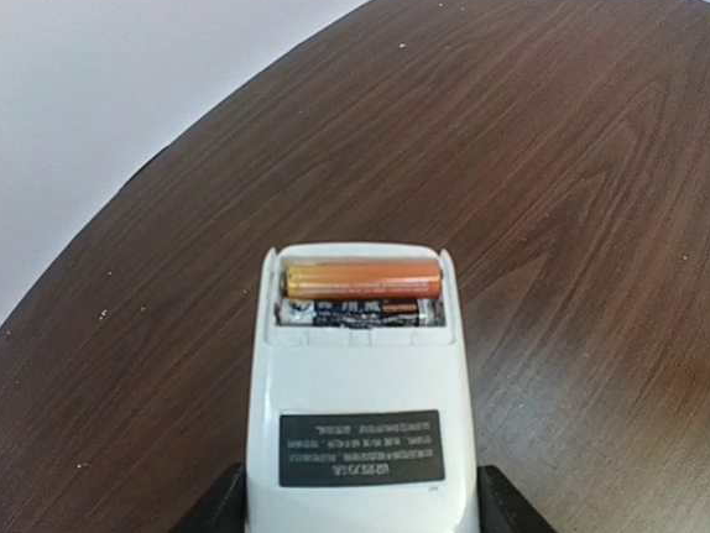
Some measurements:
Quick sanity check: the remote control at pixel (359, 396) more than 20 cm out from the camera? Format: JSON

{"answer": false}

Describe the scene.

A white remote control is held between dark gripper fingers, its open battery compartment showing two batteries. Behind it is a dark brown wood-grain surface with a curved edge, and a pale area is visible at the upper left.

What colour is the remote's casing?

White

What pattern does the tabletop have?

Wood grain

